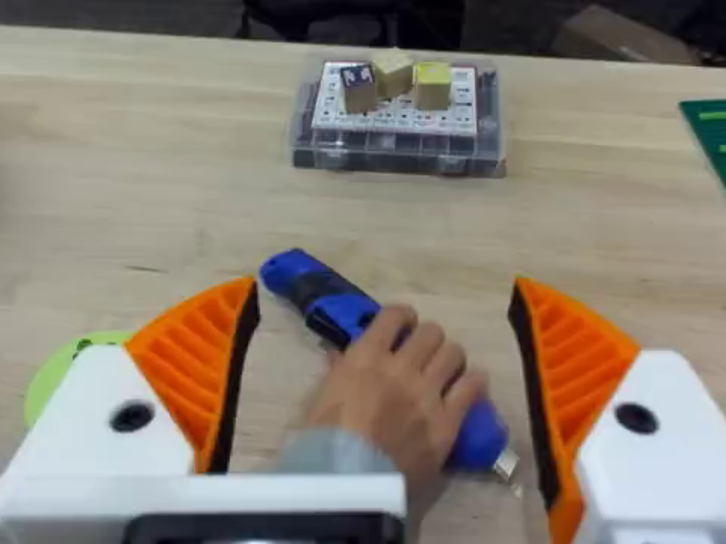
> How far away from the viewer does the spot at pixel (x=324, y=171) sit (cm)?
about 47.7 cm
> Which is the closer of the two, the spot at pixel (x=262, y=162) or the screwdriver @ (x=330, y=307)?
the screwdriver @ (x=330, y=307)
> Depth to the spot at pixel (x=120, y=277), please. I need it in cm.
about 44.9 cm
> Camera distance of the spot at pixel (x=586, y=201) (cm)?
about 47.0 cm
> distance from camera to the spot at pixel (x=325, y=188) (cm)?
about 47.3 cm
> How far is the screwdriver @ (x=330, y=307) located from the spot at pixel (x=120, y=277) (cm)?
about 19.3 cm
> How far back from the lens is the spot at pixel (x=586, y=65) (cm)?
about 51.1 cm
